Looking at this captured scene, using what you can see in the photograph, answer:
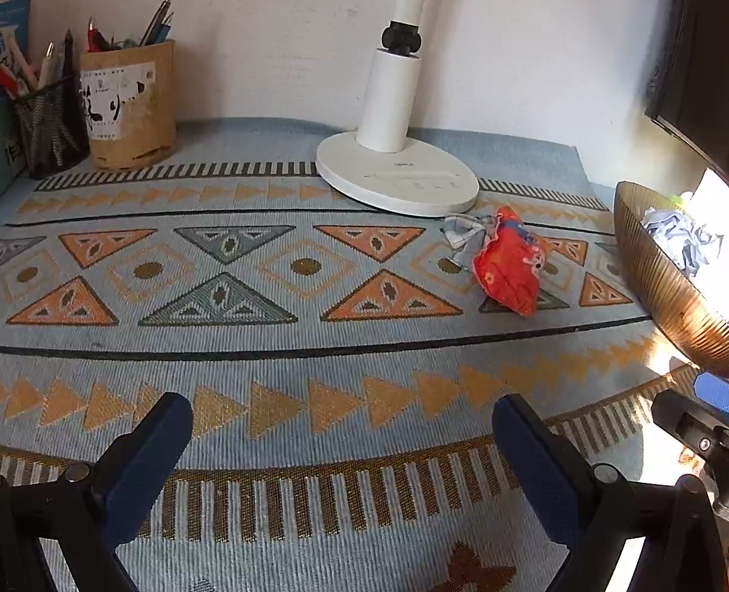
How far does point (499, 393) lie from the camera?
0.584 feet

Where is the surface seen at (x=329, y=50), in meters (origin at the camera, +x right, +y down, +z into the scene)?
(-0.033, -0.261, 0.317)

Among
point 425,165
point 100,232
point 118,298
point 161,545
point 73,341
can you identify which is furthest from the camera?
point 425,165

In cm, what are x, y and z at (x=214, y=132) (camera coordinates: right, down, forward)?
(-16.2, -18.0, 34.2)

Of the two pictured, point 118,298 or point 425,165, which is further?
point 425,165

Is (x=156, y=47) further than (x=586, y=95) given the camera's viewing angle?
No

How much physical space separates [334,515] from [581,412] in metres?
0.150

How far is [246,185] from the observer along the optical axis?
0.278 meters

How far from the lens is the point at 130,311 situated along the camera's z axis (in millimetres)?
169

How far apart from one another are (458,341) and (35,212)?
13.86 inches

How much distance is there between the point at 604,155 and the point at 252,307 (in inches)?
23.52

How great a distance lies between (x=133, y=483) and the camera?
2.40 inches

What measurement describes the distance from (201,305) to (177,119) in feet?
0.911

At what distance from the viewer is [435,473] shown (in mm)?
142

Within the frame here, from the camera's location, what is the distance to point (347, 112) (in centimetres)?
37.4

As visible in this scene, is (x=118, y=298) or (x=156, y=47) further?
(x=156, y=47)

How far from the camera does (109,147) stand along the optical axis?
9.74 inches

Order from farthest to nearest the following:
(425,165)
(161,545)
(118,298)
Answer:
(425,165), (118,298), (161,545)

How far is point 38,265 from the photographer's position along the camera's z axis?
0.568ft

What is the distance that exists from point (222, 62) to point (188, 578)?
417mm

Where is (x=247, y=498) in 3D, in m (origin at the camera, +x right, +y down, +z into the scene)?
(-0.044, 0.079, 0.119)

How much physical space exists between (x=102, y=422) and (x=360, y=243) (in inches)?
7.60

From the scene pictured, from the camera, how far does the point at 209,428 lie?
0.136 metres
